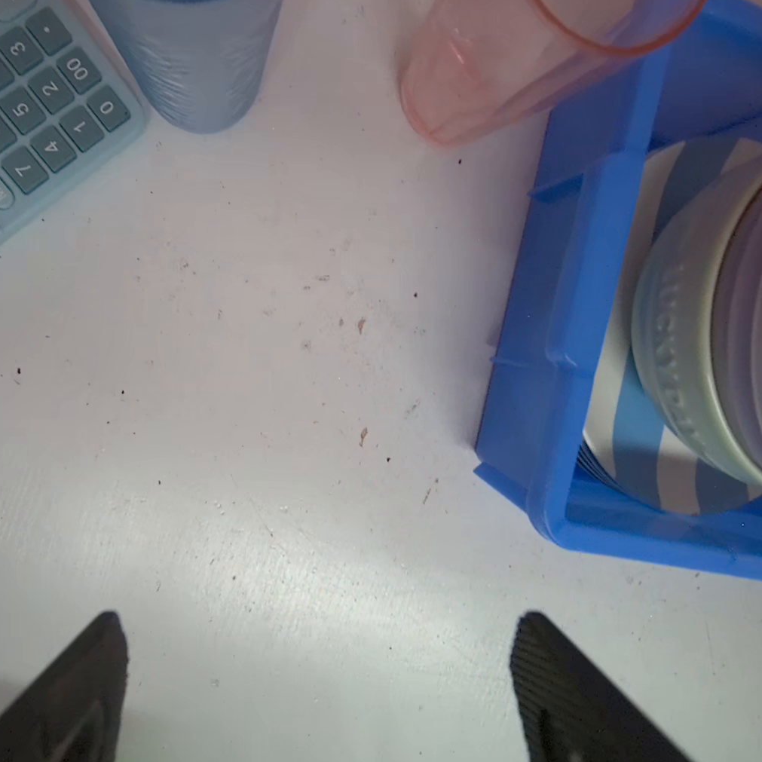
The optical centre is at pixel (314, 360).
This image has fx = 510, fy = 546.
Could you estimate how far the grey-blue cup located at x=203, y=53 is from the gripper's fingertips in each direction? Please give signed x, y, z in cm, where the axes are x right, y down, z forward.
[-4.1, -15.3, 8.9]
